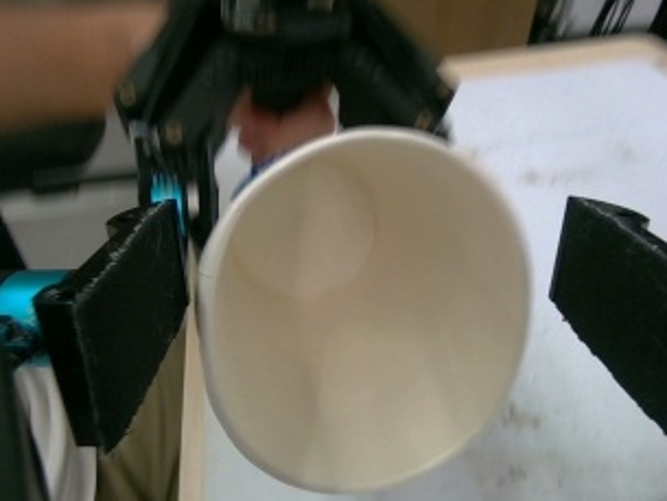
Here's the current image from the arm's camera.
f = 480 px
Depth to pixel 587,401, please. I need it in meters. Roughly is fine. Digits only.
0.27
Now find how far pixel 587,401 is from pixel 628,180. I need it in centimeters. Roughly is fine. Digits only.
22
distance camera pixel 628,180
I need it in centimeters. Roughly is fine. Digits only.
40
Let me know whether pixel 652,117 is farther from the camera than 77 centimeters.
No.
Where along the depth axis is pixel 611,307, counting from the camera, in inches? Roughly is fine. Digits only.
4
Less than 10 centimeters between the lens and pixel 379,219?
No.
